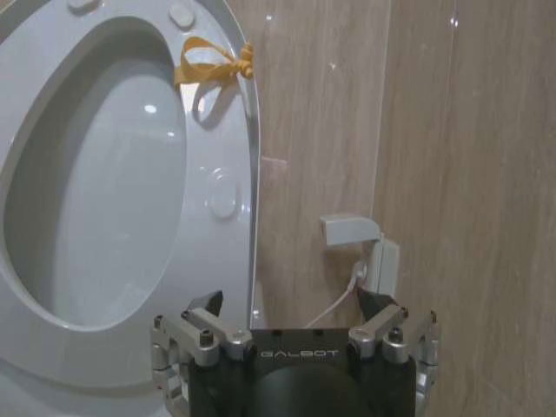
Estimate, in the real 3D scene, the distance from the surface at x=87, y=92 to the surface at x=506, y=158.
536 mm
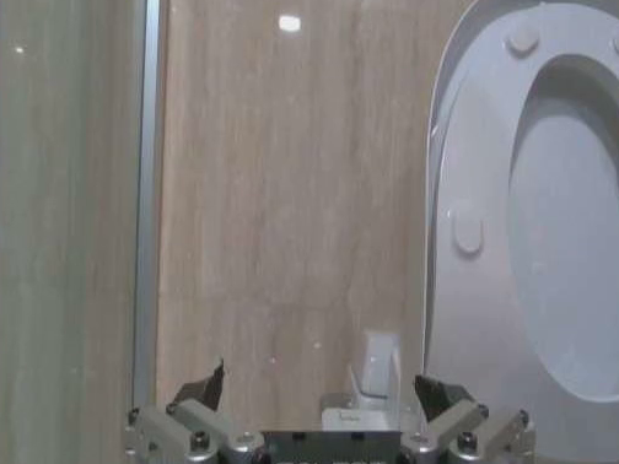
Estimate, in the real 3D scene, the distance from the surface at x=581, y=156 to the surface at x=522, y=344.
213 mm
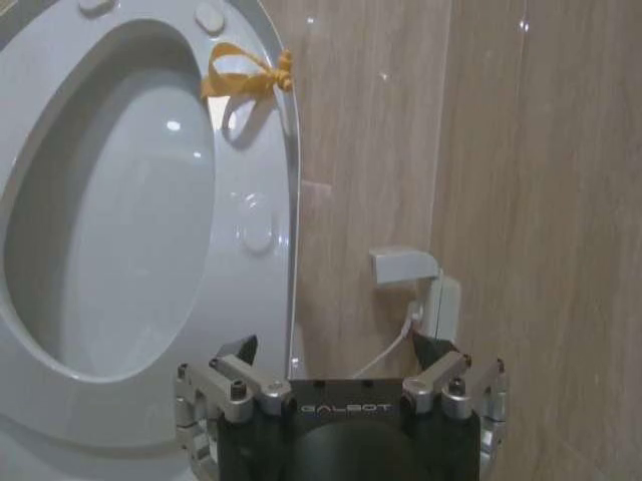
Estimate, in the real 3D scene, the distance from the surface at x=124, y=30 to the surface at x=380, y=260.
422 mm
